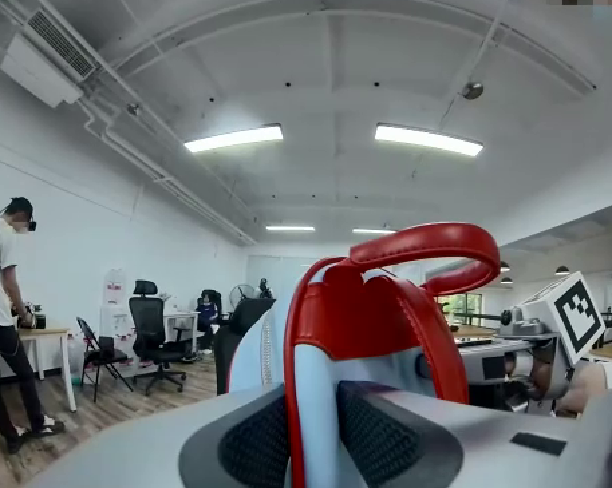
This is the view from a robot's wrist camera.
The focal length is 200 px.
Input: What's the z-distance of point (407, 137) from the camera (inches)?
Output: 72.1 in
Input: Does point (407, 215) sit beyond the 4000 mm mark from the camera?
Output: yes
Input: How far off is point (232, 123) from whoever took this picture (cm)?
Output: 289.4 cm
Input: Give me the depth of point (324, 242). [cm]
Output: 573.1 cm
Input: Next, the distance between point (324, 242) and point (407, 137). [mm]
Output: 4070 mm
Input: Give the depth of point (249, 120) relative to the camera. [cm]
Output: 285.1 cm
